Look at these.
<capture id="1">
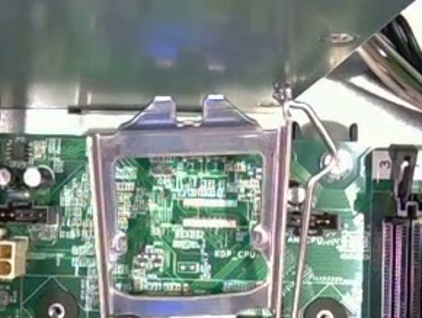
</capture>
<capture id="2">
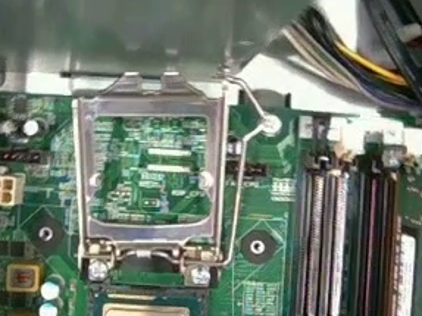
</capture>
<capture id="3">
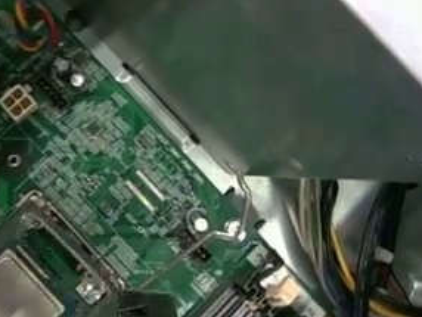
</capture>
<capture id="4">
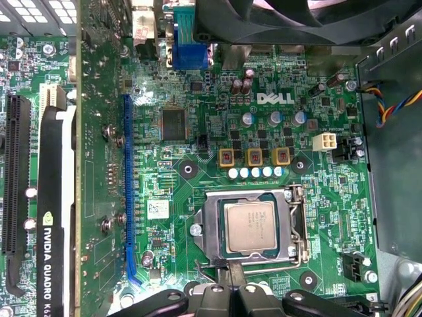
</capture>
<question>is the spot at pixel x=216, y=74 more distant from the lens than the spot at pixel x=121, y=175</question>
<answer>Yes</answer>
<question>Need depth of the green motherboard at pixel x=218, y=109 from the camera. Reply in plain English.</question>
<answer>That's 17.2 centimetres.</answer>
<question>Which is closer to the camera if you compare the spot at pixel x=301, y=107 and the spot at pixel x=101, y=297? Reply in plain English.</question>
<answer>The spot at pixel x=101, y=297 is closer to the camera.</answer>
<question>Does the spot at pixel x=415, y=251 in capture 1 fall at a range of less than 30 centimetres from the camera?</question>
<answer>Yes</answer>
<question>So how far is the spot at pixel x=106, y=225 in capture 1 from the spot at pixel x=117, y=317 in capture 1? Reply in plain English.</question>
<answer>My estimate is 2.8 centimetres.</answer>
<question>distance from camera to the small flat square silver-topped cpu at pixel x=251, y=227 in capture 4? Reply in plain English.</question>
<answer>The camera is 16.1 centimetres from the small flat square silver-topped cpu at pixel x=251, y=227 in capture 4.</answer>
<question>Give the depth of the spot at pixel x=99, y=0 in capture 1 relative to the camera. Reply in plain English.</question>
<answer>I'd estimate 8.0 centimetres.</answer>
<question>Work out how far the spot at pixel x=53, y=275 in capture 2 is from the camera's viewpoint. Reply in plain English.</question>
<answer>20.0 centimetres.</answer>
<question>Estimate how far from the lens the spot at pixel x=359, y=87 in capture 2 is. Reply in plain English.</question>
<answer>It's roughly 20.3 centimetres from the lens.</answer>
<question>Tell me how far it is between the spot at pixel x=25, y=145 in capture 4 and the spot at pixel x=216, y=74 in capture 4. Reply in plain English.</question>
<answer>About 12.5 centimetres, straight-line.</answer>
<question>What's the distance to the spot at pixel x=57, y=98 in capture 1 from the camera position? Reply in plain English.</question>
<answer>I'd say 14.9 centimetres.</answer>
